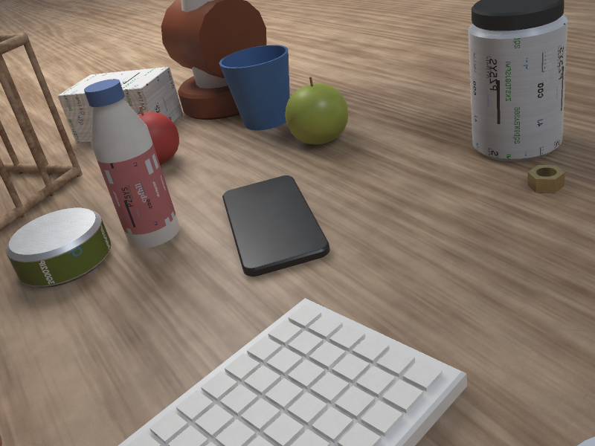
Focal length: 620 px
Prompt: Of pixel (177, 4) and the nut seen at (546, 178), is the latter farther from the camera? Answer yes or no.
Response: No

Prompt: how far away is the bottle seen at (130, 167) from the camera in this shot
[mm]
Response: 525

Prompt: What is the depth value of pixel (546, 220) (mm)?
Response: 489

